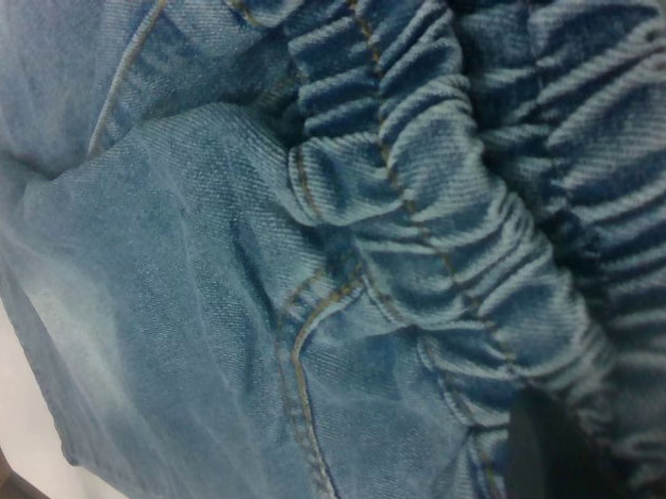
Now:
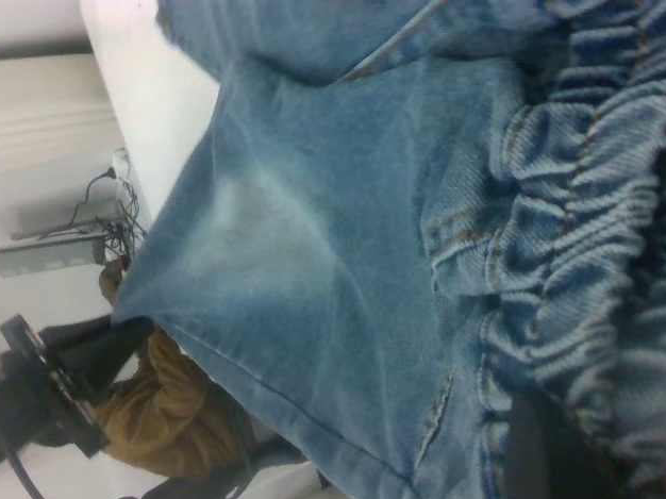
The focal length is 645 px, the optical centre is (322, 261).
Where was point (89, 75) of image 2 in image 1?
out of view
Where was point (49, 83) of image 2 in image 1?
out of view
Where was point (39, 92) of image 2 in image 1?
out of view
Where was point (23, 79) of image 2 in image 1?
out of view
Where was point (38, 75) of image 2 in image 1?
out of view
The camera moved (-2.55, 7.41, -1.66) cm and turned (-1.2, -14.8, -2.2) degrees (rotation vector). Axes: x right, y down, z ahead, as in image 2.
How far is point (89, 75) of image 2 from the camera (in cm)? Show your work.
In image 1: out of view, so can't triangulate
Depth ~ 116.7 cm
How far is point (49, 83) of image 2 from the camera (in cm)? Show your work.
In image 1: out of view, so can't triangulate
Depth ~ 114.0 cm
